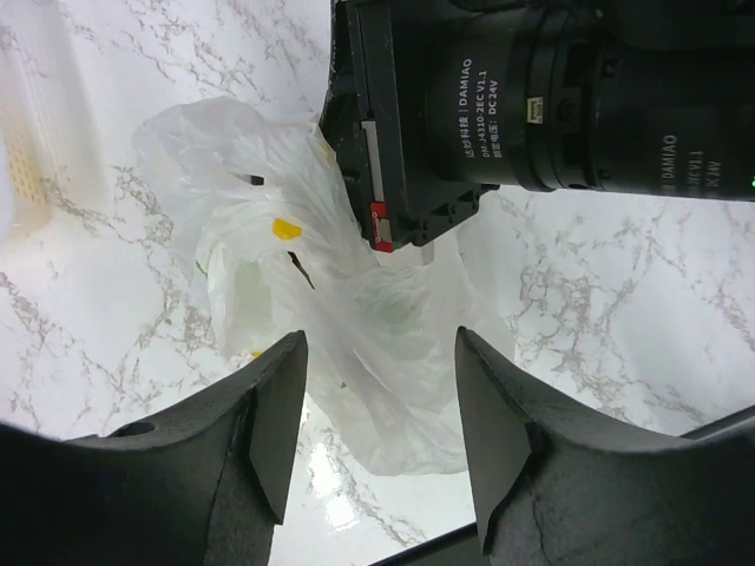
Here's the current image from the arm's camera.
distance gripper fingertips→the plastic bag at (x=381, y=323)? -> About 6.6 cm
